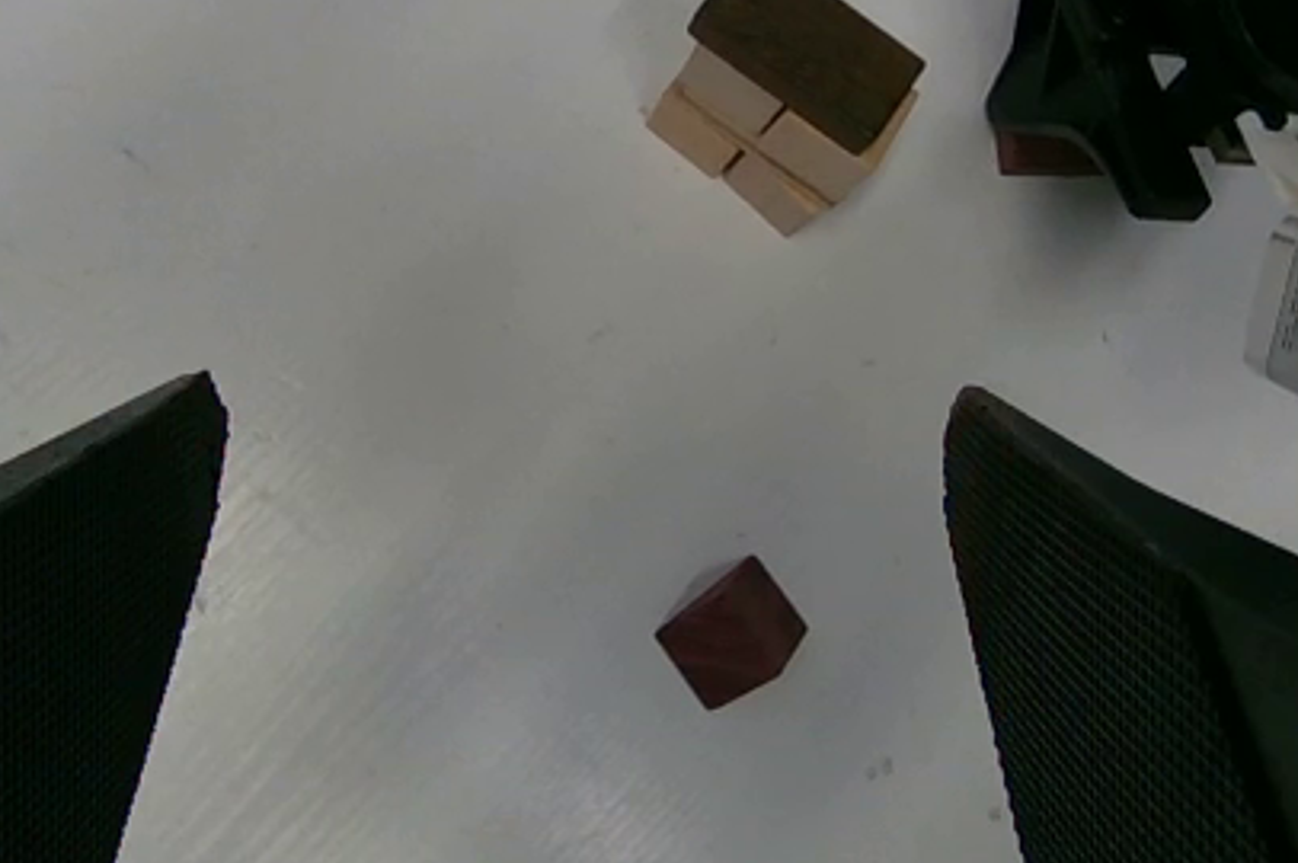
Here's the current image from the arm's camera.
**Could a parallel gripper set to 2 centimeters close around the dark brown cube at (733, 637)? (yes/no)**
No

**What's the camera's distance to the top dark brown block at (768, 20)?**
The distance from the camera to the top dark brown block at (768, 20) is 34.2 centimeters.

